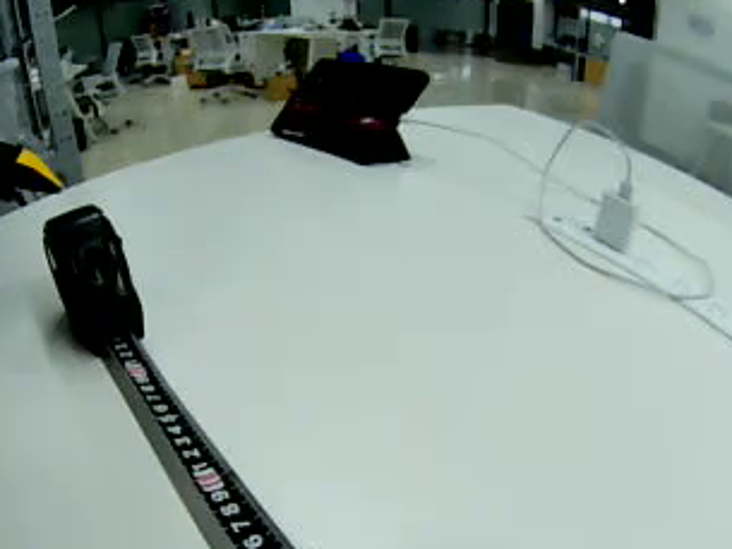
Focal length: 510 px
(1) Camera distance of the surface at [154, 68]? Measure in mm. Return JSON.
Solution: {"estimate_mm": 4863}
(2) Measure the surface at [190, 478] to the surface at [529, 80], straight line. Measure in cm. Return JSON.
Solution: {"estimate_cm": 519.2}
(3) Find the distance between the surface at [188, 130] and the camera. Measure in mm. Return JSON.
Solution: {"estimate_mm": 3271}
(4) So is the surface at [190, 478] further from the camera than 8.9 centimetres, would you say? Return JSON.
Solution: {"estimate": true}
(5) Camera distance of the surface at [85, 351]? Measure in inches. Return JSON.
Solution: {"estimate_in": 11.3}
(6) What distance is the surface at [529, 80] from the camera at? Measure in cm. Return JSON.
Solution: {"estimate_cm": 464.3}
